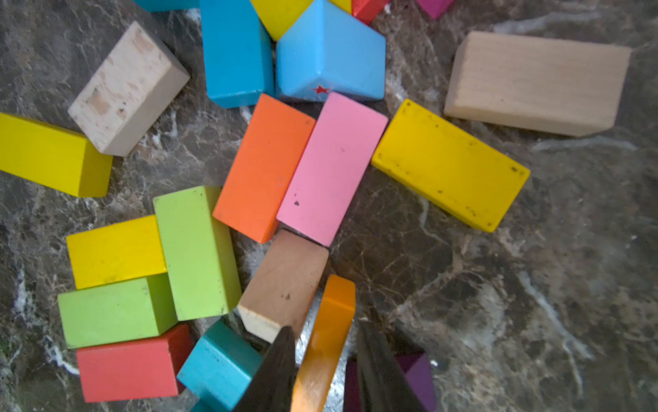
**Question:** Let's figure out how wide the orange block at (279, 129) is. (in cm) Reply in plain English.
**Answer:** In reality, the orange block at (279, 129) is 2.8 centimeters wide.

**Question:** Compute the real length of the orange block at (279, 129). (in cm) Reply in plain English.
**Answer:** The overall length of the orange block at (279, 129) works out to 6.0 centimeters.

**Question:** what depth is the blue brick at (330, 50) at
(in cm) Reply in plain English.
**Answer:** The distance from the camera to the blue brick at (330, 50) comes out to 9.3 centimeters.

